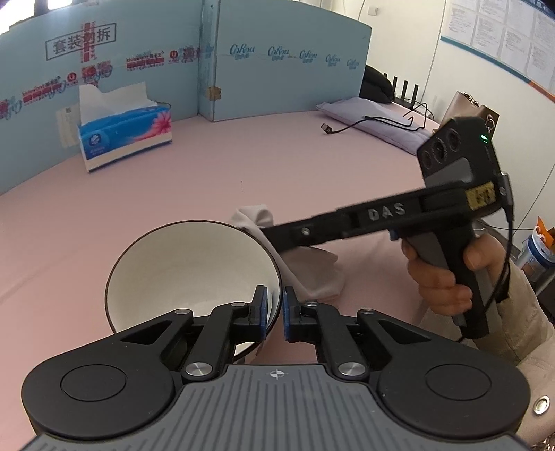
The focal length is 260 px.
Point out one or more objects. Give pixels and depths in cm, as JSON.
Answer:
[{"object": "pink bench", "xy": [242, 166], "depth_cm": 35.8}, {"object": "bowl", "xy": [187, 263], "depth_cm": 16.9}, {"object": "light blue partition", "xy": [277, 62], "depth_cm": 46.4}, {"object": "folded lilac cloth", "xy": [359, 109], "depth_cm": 57.6}, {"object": "blue tissue box", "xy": [125, 138], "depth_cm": 32.5}]

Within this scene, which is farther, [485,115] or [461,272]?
[485,115]

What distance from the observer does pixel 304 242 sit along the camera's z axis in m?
0.181

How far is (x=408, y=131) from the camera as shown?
510 millimetres

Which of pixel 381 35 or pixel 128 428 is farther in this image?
pixel 381 35

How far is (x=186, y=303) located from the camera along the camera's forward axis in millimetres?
160

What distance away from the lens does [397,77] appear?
1609mm

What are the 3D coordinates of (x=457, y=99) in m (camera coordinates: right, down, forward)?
(0.512, -0.379, 0.526)

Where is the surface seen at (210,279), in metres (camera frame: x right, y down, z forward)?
(-0.045, 0.031, 0.171)

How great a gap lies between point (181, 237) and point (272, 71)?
1.517 feet

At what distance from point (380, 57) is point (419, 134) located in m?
1.713

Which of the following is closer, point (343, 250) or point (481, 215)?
point (481, 215)

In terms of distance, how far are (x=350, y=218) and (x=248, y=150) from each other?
0.958 feet

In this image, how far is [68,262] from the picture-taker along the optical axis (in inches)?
7.75

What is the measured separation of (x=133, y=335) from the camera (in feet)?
0.239

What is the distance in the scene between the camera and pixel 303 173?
0.364 metres

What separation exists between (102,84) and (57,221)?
0.259m

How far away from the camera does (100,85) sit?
0.314 m
